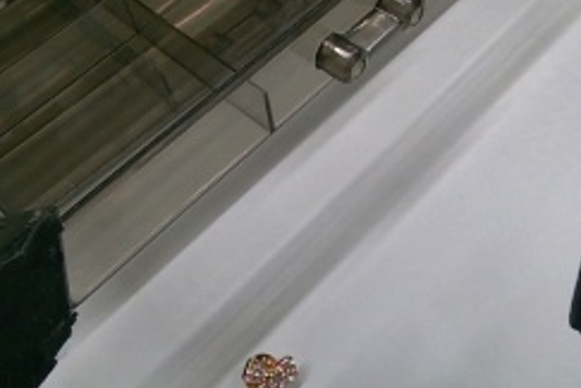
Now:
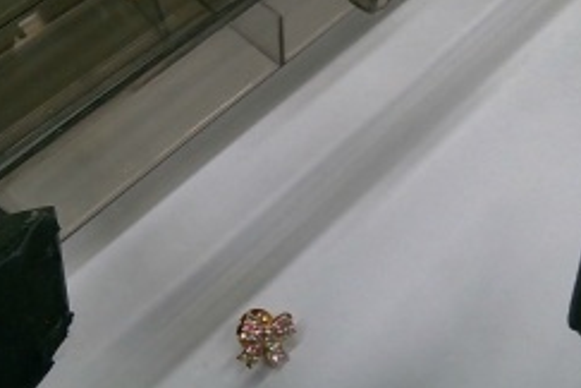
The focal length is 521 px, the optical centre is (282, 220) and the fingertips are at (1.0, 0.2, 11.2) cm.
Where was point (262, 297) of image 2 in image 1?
[267, 342]
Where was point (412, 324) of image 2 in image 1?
[409, 361]
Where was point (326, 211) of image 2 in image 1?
[324, 260]
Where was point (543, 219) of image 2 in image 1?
[529, 256]
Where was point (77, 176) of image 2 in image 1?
[99, 237]
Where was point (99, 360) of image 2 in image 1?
out of view
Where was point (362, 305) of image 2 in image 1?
[360, 345]
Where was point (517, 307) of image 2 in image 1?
[510, 341]
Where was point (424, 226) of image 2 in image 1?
[416, 268]
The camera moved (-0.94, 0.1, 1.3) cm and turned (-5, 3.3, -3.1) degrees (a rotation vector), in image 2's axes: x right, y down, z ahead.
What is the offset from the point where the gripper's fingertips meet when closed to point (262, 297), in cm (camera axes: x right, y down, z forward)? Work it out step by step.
Match in image 1: (267, 342)
Lens distortion: small
With the camera's turn undone = (267, 342) rotated by (5, -3.3, 3.1) degrees = (232, 293)
Disparity in x = 232 − 262 = -30 px
Pixels from centre = 232 − 282 = -50 px
Depth = (focal length × move right − pixels from centre × move ahead) ÷ disparity = (521 × (-0.94) − (-50) × 1.3) ÷ (-30) = (-489.74 − (-65)) ÷ (-30) = -424.74 ÷ (-30) = 14.2 cm
Right of the camera = (x − centre x) × depth ÷ focal length = (262 − 282) × 14.2 ÷ 521 = -0.5 cm
Down from the camera = (y − centre y) × depth ÷ focal length = (297 − 220) × 14.2 ÷ 521 = 2.1 cm
From the fingertips = (right, down, depth) − fingertips = (-0.5, 2.1, 14.2) − (1.0, 0.2, 11.2) = (-1.5, 1.9, 3.0) cm
Between the fingers? no
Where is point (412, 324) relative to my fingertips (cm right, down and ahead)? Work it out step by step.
Match in image 1: (409, 361)
Lens distortion: small
With the camera's turn undone = (409, 361) rotated by (5, -3.3, 3.1) degrees = (369, 317)
Disparity in x = 369 − 412 = -43 px
Pixels from centre = 369 − 282 = 87 px
Depth = (focal length × move right − pixels from centre × move ahead) ÷ disparity = (521 × (-0.94) − 87 × 1.3) ÷ (-43) = (-489.74 − 113.1) ÷ (-43) = -602.84 ÷ (-43) = 14.0 cm
Right of the camera = (x − centre x) × depth ÷ focal length = (412 − 282) × 14.0 ÷ 521 = 3.5 cm
Down from the camera = (y − centre y) × depth ÷ focal length = (324 − 220) × 14.0 ÷ 521 = 2.8 cm
From the fingertips = (right, down, depth) − fingertips = (3.5, 2.8, 14.0) − (1.0, 0.2, 11.2) = (2.5, 2.6, 2.8) cm
Between the fingers? no
